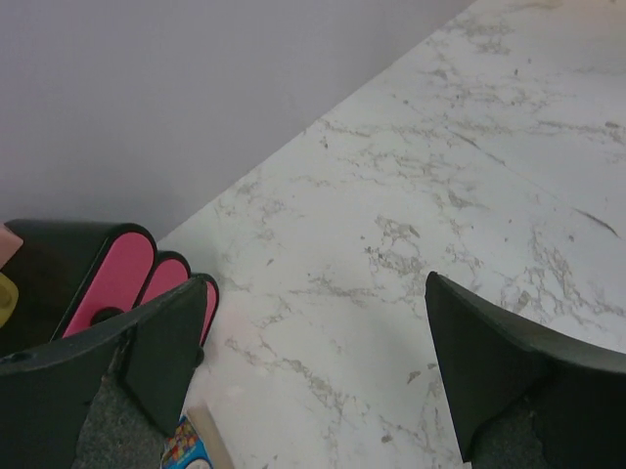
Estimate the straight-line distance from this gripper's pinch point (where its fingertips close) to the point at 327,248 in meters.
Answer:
0.332

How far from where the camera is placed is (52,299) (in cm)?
33.5

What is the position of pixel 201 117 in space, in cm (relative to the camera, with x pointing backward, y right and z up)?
(-51.2, -15.6, 15.9)

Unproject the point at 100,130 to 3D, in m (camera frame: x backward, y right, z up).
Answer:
(-0.454, -0.261, 0.126)

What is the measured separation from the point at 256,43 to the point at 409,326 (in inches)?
15.45

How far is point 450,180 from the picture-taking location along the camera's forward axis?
0.467 meters

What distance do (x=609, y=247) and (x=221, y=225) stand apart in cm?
47.2

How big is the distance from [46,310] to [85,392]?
0.323m

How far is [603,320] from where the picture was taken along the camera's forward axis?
1.105 ft

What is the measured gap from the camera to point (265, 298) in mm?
476

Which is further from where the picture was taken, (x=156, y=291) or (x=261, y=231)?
(x=261, y=231)

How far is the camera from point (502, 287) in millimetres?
382

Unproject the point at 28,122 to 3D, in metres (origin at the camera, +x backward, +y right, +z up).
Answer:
(-0.411, -0.315, 0.123)

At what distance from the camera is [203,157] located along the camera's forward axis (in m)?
0.551

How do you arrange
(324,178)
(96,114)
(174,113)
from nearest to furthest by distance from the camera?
(96,114) < (174,113) < (324,178)

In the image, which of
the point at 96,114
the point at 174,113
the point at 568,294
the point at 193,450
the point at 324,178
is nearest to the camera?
the point at 568,294

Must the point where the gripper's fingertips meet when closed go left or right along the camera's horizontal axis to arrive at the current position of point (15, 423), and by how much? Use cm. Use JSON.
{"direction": "left", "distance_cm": 4.4}

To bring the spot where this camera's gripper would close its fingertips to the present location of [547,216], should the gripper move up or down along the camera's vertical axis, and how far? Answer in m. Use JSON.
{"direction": "up", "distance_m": 0.039}

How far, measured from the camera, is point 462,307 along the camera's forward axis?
0.112 metres

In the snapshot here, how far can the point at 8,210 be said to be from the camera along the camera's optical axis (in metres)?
0.457

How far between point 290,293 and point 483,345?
38.0cm

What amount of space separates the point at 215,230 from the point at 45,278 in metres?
0.243

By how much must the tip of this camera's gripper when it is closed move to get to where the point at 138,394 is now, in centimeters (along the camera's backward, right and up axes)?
(5.6, -4.3, -2.1)

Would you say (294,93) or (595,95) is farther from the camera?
(294,93)

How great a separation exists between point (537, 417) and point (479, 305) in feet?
0.130

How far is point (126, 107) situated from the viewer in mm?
455

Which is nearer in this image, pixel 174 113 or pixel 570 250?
pixel 570 250
